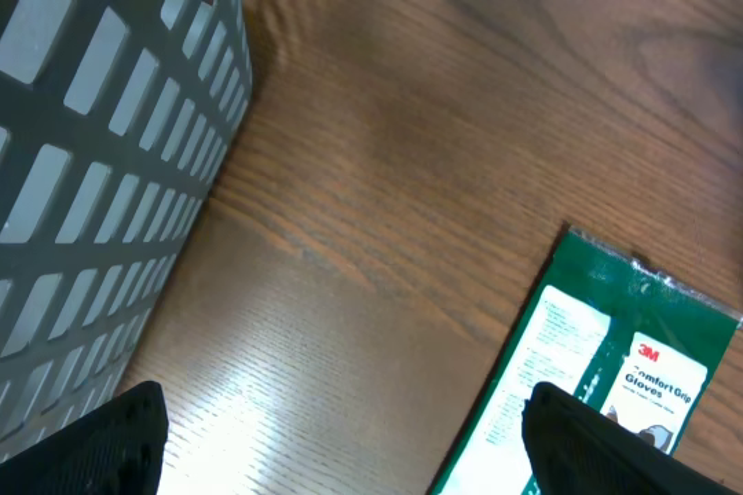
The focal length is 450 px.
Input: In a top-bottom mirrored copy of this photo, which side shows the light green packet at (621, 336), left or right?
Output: right
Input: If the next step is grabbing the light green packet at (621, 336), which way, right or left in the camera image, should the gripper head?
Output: right
